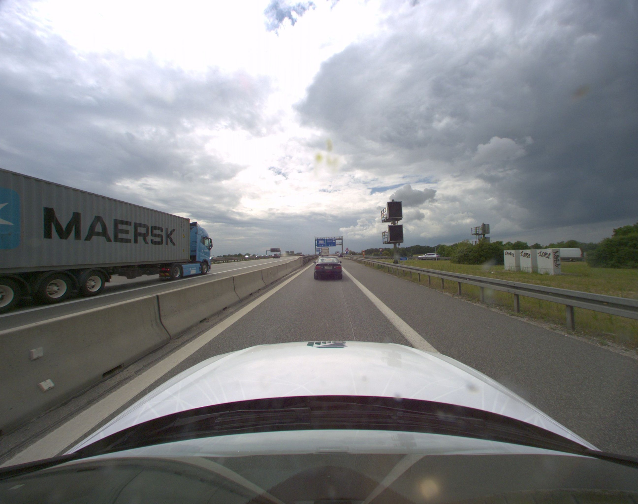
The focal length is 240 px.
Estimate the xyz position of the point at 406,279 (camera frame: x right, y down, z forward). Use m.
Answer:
(4.86, 1.68, 13.90)

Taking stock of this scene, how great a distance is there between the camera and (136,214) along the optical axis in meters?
11.5

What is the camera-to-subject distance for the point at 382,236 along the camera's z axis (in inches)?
992

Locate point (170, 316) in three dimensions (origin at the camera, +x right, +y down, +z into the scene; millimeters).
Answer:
(-2926, 1249, 4566)

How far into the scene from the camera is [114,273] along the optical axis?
1106cm

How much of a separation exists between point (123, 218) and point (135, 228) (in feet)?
2.73

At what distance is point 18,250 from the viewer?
6.90m

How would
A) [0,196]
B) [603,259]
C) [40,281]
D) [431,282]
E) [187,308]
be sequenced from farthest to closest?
[603,259], [431,282], [40,281], [0,196], [187,308]

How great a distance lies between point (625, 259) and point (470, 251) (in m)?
13.7

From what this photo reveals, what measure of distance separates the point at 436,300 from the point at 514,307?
1923 mm

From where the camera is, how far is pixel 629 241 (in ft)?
68.8

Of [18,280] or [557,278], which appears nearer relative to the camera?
[18,280]

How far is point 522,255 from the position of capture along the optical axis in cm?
1954

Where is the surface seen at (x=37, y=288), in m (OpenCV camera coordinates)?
(-8.79, 1.15, 7.33)

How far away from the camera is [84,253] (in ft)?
29.2

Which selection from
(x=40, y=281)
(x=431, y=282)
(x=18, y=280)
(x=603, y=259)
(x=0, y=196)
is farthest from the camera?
(x=603, y=259)

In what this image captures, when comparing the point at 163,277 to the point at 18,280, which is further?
the point at 163,277

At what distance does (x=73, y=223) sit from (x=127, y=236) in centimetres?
239

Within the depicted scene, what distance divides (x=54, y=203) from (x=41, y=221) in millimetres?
715

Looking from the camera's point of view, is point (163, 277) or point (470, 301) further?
point (163, 277)

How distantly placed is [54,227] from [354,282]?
38.3ft

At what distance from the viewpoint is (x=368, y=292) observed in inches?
359

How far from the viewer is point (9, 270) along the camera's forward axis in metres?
6.75
